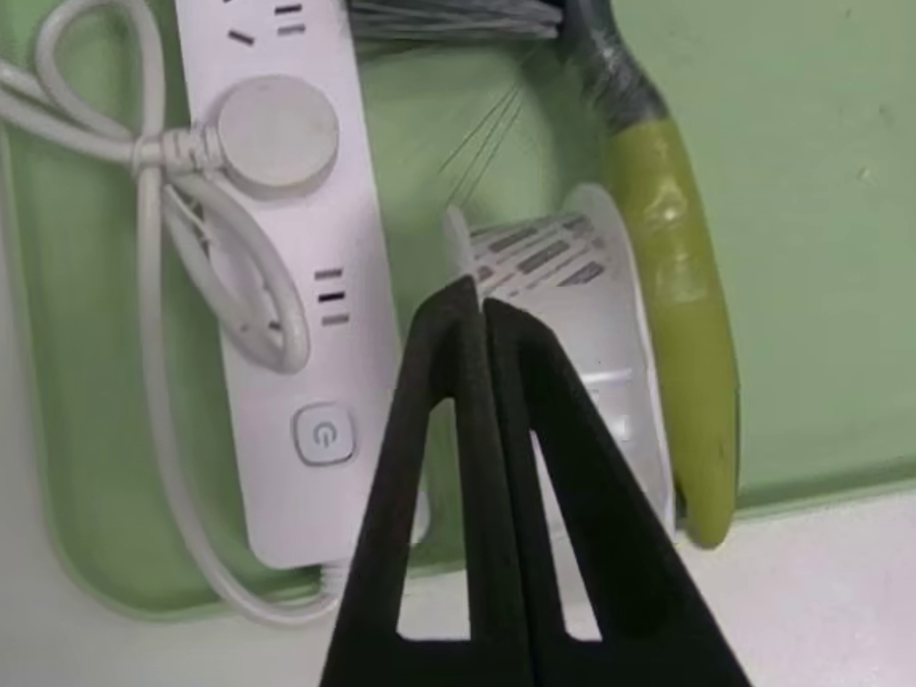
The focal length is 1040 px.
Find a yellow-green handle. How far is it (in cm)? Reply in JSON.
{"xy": [654, 188], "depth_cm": 28.0}
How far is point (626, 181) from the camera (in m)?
0.283
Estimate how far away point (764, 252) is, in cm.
31.4
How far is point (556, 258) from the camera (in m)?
0.226
